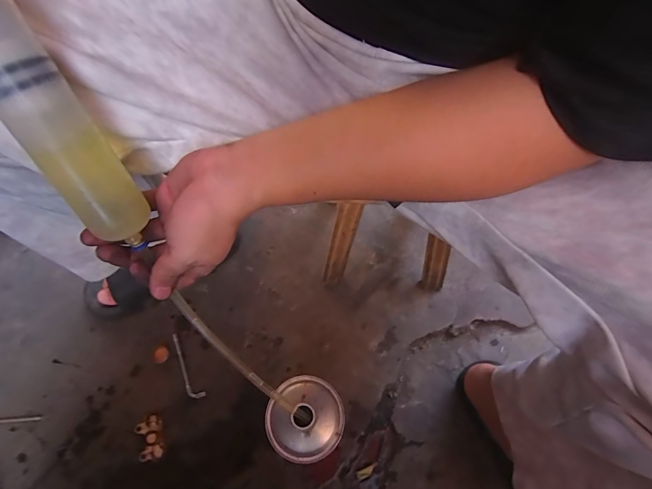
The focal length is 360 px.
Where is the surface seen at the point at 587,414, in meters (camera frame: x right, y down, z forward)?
(0.193, 0.126, 0.266)

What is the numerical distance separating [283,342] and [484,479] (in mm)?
364

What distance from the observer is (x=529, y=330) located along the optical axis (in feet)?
2.05

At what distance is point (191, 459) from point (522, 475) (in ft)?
1.45

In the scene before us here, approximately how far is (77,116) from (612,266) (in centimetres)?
34.5

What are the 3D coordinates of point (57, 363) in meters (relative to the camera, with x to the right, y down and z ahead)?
(-0.449, 0.200, 0.601)

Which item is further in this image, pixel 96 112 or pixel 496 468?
pixel 496 468

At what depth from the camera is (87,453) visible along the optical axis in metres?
0.54

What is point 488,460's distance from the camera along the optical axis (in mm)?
544

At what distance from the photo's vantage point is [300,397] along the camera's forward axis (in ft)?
1.29

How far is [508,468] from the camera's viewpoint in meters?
0.54

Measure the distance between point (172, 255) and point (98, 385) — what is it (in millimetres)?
461

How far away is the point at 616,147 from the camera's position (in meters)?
0.19

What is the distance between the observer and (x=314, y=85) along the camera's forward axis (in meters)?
0.32

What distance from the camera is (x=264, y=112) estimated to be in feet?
1.01

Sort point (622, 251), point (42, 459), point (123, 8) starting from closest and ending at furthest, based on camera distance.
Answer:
point (622, 251), point (123, 8), point (42, 459)

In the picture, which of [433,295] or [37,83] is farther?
[433,295]

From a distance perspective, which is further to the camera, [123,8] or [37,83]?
[123,8]

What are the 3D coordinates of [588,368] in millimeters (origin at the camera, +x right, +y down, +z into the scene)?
(186, 88, 255)

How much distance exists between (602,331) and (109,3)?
16.05 inches

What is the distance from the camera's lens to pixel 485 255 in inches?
11.60

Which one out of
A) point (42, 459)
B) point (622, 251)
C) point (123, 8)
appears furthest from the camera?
point (42, 459)

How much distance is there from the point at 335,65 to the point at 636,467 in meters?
0.37
